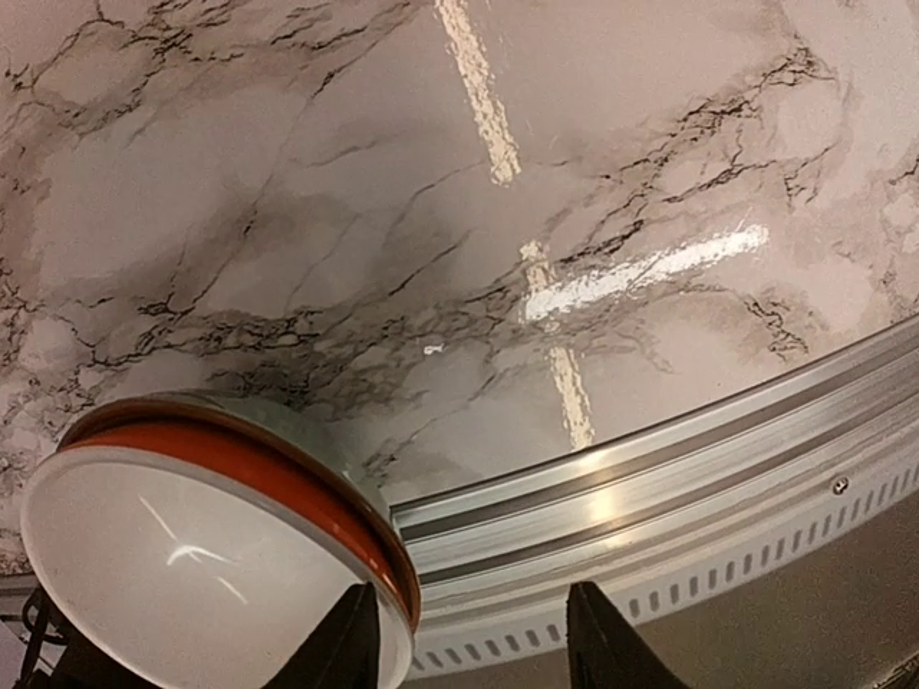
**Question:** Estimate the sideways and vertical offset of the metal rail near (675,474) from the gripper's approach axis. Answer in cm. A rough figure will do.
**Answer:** right 8 / down 3

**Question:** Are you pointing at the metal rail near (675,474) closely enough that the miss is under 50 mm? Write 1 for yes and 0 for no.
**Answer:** 0

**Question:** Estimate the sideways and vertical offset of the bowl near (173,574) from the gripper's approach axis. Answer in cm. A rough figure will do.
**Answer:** left 11 / down 4

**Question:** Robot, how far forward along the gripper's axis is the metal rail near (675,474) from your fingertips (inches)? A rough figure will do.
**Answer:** 3

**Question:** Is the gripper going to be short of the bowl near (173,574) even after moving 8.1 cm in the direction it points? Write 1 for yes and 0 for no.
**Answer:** 0

